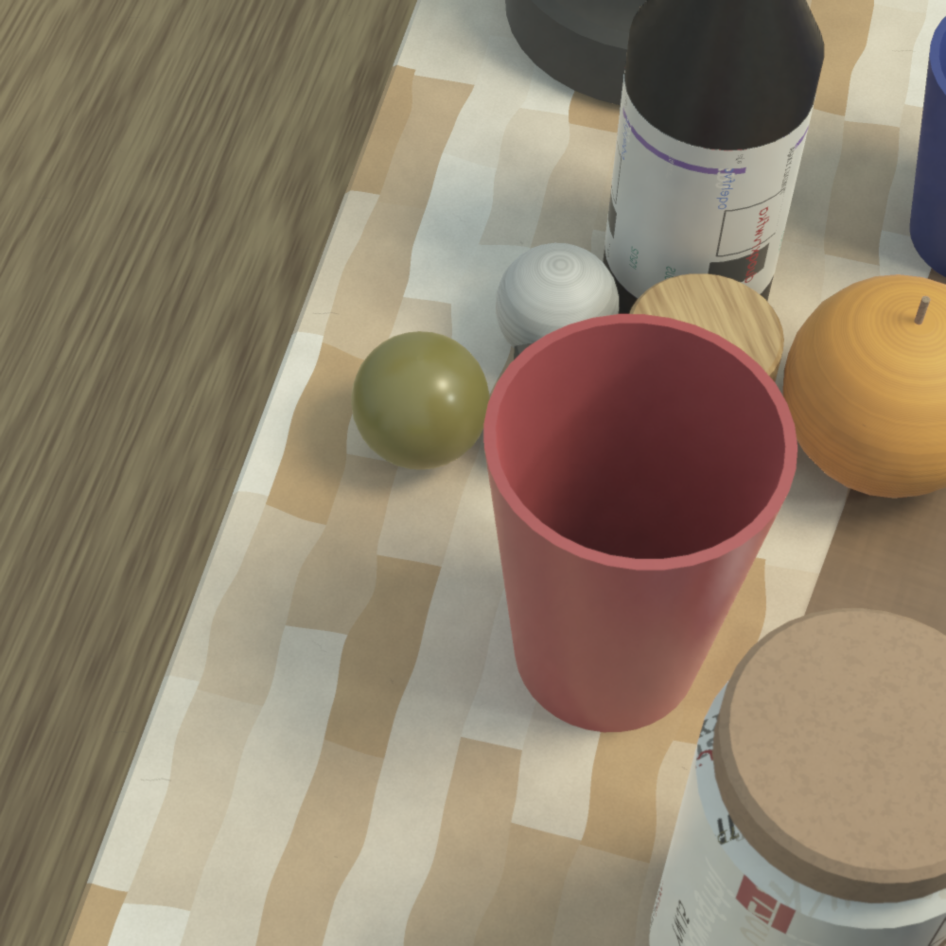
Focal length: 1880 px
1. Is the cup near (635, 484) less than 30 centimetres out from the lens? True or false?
false
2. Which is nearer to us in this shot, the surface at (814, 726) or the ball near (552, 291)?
the surface at (814, 726)
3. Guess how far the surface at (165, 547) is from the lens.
141.4 centimetres
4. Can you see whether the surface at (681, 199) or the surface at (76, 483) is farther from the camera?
the surface at (76, 483)
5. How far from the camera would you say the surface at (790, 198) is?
58.8 centimetres
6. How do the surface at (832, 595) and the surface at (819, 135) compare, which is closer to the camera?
the surface at (832, 595)
